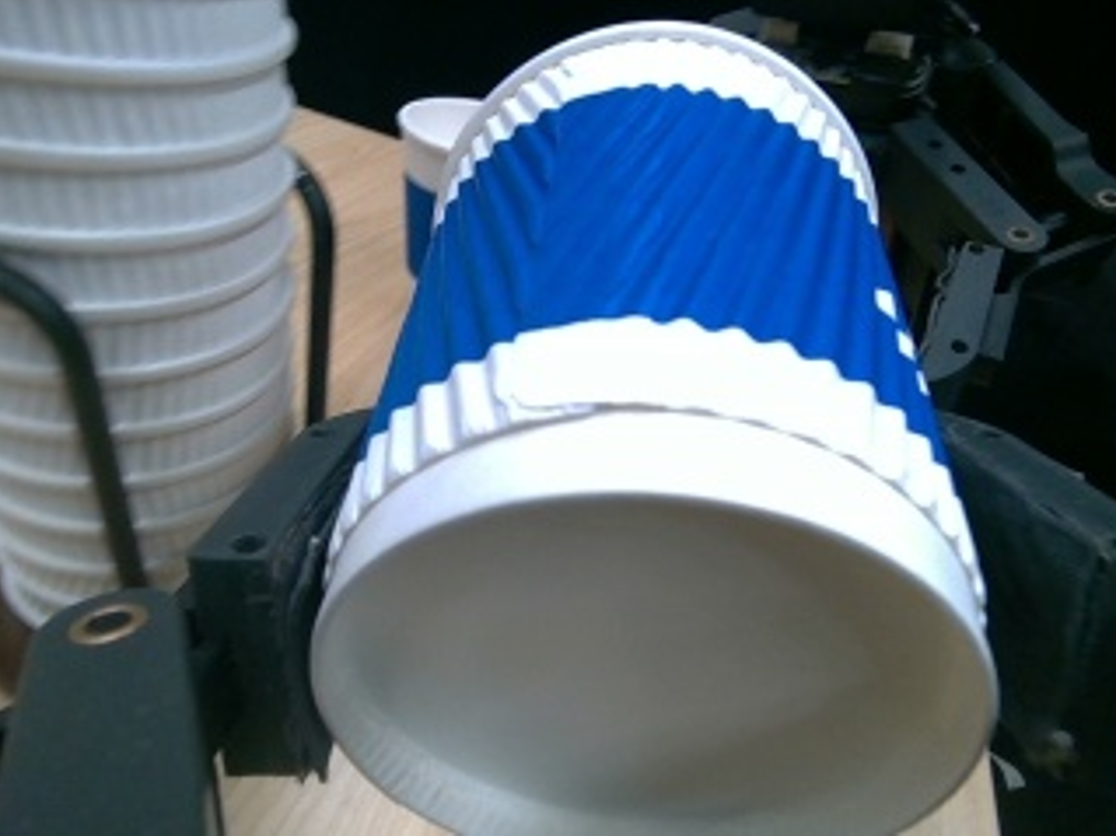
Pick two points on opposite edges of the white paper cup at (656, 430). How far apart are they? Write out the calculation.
True size ≈ 5.2 cm
Endpoints: (372, 430), (935, 430)
Size in pixels = 935 − 372 = 563 px
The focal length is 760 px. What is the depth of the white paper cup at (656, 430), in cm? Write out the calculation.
Depth = focal length × true size / size in pixels = 760 × 5.2 / 563 = 7.0 cm
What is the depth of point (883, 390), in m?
0.068
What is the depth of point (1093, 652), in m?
0.068
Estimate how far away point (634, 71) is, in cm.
9.7
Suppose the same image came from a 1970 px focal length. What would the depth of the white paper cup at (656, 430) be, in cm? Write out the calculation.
Depth = focal length × true size / size in pixels = 1970 × 5.2 / 563 = 18.2 cm
